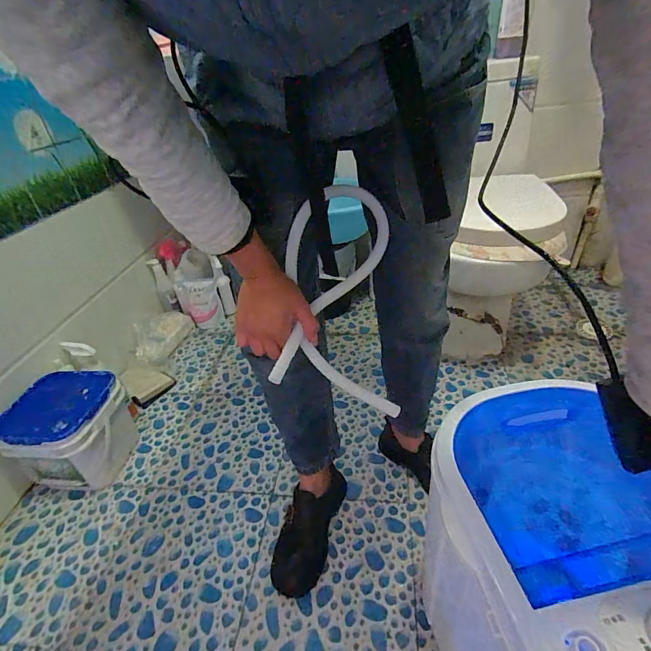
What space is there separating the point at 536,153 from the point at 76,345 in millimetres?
1662

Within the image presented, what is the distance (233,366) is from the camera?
1258mm

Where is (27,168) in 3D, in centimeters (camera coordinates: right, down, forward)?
(-76.5, -40.3, 96.4)

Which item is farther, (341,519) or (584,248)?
(584,248)

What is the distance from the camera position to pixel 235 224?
409 mm

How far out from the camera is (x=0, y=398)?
890 millimetres

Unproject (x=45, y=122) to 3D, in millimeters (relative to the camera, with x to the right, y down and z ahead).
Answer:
(-762, -553, 1021)

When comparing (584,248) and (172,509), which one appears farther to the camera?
(584,248)

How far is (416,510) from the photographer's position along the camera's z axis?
78.4cm

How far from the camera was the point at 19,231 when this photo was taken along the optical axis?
37.57 inches

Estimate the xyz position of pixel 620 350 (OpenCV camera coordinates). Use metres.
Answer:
(0.933, 0.078, 1.163)

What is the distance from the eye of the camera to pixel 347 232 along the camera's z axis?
0.538m

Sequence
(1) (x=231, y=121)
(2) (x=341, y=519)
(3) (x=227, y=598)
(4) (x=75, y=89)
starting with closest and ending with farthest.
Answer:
(4) (x=75, y=89)
(1) (x=231, y=121)
(3) (x=227, y=598)
(2) (x=341, y=519)

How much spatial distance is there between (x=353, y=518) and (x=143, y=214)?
1265 millimetres

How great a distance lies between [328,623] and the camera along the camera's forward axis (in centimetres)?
64.4

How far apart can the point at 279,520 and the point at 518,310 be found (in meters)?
1.111

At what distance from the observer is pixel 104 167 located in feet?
3.999

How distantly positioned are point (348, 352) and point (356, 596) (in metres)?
0.712

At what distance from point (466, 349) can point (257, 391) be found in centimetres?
67.6

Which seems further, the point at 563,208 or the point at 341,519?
the point at 563,208

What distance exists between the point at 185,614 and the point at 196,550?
11.1 cm

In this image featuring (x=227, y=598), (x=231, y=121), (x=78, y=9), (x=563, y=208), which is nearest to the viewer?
(x=78, y=9)

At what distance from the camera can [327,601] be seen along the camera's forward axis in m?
0.669
